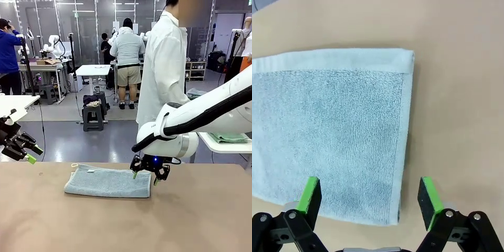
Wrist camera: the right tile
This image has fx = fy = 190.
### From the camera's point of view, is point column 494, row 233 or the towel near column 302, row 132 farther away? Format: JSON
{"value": "towel near column 302, row 132"}

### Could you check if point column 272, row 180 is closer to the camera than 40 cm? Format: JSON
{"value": true}

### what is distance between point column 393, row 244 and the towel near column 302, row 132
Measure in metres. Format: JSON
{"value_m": 0.175}

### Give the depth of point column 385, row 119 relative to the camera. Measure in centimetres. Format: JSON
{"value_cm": 16.4}

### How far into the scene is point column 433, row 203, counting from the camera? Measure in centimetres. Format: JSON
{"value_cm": 9.9}

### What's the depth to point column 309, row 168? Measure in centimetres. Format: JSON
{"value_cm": 19.9}

